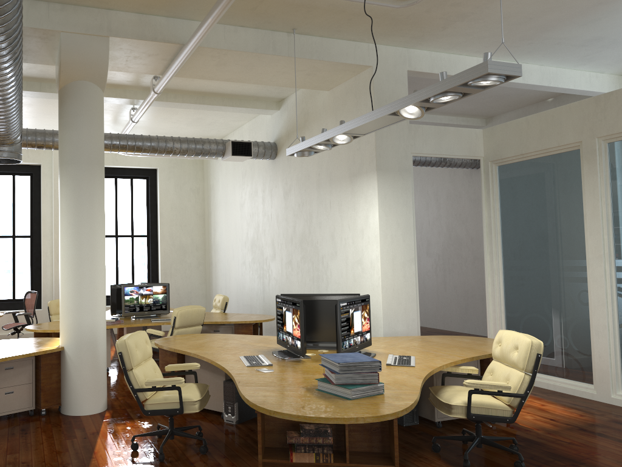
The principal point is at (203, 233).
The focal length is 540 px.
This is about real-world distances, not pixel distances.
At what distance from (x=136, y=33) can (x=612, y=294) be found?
5.99 m

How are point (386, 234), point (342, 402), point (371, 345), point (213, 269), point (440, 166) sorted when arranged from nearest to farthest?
point (342, 402) → point (371, 345) → point (386, 234) → point (440, 166) → point (213, 269)

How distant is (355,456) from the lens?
3.47 metres

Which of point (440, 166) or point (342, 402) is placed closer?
point (342, 402)

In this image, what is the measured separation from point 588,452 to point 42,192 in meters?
10.7

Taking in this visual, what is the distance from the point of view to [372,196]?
7.02 m

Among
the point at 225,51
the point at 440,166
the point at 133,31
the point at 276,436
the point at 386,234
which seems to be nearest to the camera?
the point at 276,436

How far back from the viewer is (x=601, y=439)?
15.7 ft

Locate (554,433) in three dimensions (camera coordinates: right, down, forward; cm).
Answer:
(325, 185, 498)

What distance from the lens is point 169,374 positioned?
5129mm

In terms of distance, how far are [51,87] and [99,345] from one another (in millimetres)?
4336

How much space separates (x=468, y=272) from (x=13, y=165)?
405 inches

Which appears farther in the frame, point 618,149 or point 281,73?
point 281,73

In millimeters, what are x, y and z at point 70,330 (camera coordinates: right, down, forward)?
(-1461, 1067, 5933)

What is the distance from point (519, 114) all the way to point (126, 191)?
14.1 m

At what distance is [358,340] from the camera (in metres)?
5.03

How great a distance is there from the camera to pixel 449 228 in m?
12.0

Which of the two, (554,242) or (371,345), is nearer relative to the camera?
(371,345)

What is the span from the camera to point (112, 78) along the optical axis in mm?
8128

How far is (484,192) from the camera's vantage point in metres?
7.50

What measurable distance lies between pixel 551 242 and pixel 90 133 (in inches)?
226

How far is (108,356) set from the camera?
27.0 ft

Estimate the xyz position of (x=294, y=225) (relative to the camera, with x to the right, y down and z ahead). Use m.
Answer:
(1.52, -0.13, 9.04)
